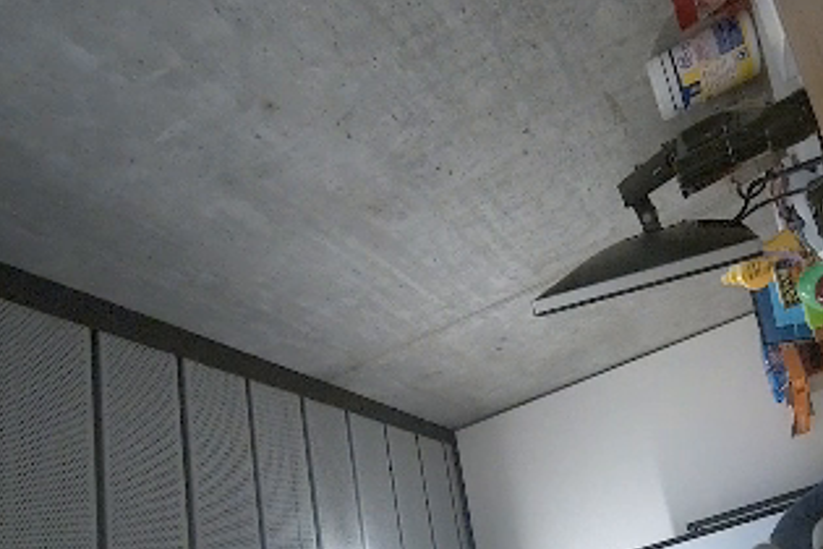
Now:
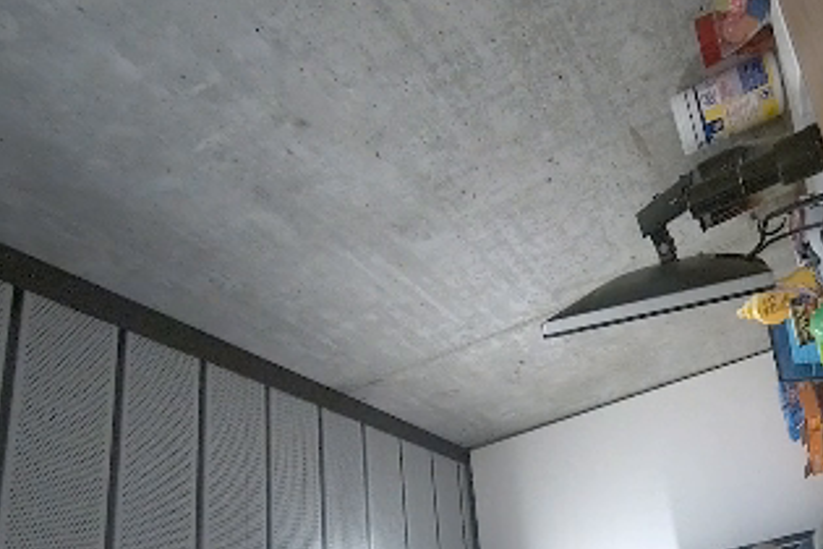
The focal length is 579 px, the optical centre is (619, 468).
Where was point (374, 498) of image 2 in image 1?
[364, 484]
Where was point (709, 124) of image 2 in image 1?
[686, 87]
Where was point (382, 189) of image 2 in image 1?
[355, 170]
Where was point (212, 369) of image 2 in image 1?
[190, 365]
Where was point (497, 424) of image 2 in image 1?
[482, 403]
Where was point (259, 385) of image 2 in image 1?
[239, 378]
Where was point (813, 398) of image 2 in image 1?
[797, 359]
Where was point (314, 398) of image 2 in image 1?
[295, 388]
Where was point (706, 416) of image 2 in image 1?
[691, 383]
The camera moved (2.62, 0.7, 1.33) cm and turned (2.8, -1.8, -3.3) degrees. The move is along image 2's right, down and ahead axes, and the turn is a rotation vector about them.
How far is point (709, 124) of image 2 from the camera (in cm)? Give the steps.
In image 1: (686, 87)
Lens distortion: small, but non-square pixels can throw off triangulation
Estimated depth ~ 115.1 cm
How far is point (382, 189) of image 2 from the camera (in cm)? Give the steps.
In image 1: (355, 170)
Lens distortion: small, but non-square pixels can throw off triangulation
Estimated depth ~ 128.5 cm
